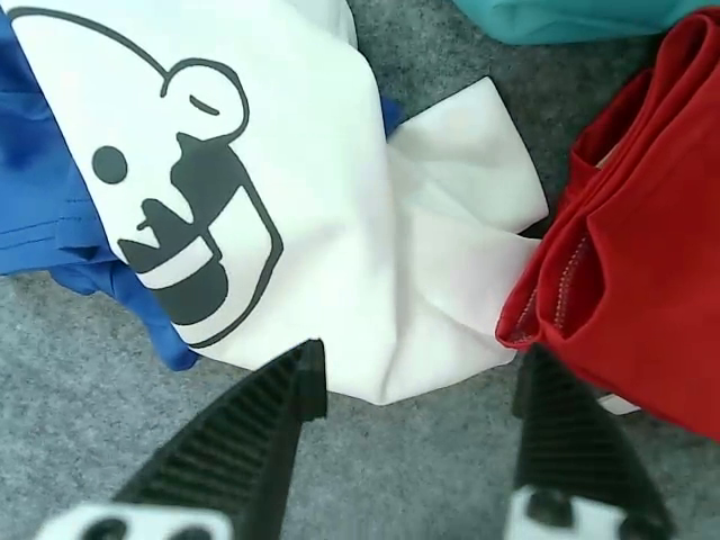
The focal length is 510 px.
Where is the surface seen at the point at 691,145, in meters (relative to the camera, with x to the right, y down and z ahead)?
(0.123, -0.047, 0.188)

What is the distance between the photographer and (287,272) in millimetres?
179

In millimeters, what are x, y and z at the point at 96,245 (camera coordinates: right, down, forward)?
(-105, -11, 205)

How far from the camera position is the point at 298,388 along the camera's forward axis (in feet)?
0.382

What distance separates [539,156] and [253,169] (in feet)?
0.434

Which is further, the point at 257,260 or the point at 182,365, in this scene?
the point at 182,365

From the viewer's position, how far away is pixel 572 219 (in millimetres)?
204

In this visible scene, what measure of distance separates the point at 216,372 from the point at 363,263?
0.111 metres

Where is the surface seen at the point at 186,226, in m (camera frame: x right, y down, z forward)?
(-0.054, -0.014, 0.159)

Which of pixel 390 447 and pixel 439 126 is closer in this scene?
pixel 439 126

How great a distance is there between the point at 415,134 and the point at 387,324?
0.269 feet

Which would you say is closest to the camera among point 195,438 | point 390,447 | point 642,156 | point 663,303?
point 195,438

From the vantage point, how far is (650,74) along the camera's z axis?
0.216 meters

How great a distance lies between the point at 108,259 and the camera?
206 millimetres

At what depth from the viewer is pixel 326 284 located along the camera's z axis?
0.601ft

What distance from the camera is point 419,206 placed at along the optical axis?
0.199 meters

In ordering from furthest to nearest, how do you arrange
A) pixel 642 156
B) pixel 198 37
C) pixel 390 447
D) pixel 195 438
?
pixel 390 447
pixel 642 156
pixel 198 37
pixel 195 438

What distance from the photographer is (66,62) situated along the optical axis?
0.149 m

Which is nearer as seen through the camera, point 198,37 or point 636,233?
point 198,37

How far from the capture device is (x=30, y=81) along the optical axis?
178 mm

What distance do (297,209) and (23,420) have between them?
0.634 feet

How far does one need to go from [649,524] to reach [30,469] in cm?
28.5

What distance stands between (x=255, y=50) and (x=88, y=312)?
15.3cm
